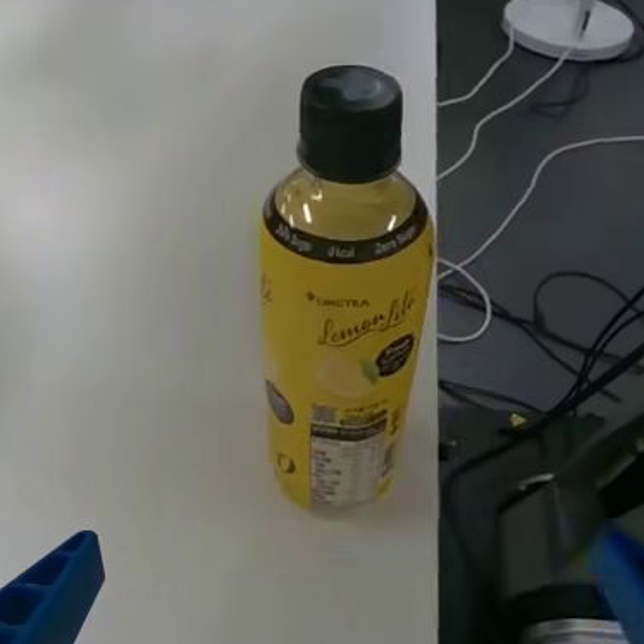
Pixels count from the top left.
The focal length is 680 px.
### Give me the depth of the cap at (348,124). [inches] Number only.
7

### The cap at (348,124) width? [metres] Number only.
0.03

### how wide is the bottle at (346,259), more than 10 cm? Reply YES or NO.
NO

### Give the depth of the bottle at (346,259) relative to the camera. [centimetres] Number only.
21

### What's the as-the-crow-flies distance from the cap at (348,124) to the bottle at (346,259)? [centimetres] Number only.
4

